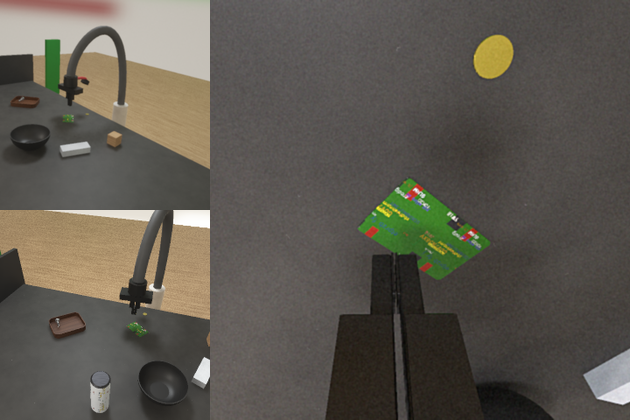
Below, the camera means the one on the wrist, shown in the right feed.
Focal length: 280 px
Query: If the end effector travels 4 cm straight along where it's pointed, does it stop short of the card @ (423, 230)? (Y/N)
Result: Y.
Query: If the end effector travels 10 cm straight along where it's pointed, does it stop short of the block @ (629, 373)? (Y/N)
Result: N.
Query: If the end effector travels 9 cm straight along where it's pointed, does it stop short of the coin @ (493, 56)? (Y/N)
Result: N.
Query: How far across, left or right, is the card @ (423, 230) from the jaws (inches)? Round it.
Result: From here, 1 in to the right.
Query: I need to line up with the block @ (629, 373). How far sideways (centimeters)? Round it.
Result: About 25 cm to the right.
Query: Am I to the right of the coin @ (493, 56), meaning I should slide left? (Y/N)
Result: N.
